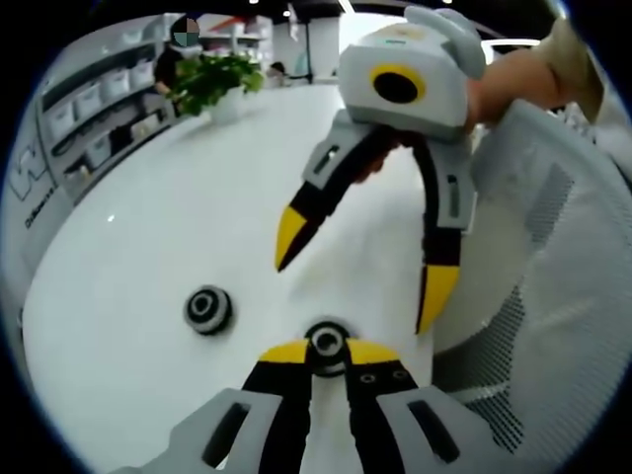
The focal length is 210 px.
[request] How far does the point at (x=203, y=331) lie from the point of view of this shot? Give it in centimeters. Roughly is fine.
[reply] 13
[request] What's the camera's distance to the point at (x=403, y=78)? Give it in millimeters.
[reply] 71
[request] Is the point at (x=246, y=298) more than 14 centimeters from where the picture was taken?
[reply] Yes
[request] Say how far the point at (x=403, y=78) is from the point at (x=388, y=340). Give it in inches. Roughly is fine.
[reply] 7
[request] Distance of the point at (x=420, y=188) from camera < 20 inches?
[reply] Yes
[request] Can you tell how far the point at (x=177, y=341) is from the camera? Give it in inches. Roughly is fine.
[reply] 5
